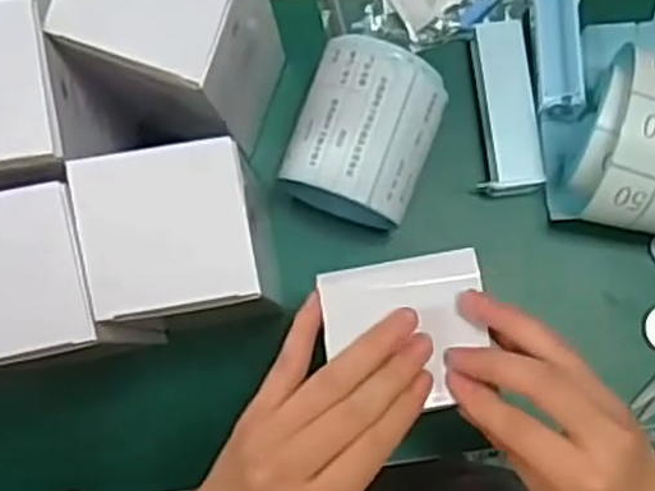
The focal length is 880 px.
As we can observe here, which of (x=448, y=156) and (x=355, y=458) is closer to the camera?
(x=355, y=458)

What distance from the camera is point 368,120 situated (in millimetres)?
492

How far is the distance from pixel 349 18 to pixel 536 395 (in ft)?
1.003

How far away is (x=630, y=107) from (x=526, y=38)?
0.346 ft

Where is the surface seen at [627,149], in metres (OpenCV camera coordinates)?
(0.165, -0.052, 0.472)

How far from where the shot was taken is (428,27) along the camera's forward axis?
0.566 m

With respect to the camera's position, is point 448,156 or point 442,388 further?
point 448,156

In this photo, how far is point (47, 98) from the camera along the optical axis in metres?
0.401

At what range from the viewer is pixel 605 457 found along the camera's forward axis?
13.57 inches

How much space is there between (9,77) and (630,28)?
36.4 cm

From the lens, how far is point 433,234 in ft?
1.840

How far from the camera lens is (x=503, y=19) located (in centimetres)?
56.4

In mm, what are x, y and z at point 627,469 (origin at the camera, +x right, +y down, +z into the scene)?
(125, 93, 347)

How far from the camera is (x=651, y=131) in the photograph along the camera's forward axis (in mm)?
471

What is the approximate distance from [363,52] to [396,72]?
21mm

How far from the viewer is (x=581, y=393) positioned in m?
0.353

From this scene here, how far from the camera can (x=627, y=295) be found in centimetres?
54.0

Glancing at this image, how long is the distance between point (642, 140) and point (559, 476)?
0.211 m

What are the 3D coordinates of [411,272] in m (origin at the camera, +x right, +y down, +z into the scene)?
(0.038, 0.012, 0.385)

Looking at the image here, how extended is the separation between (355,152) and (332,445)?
0.190 m
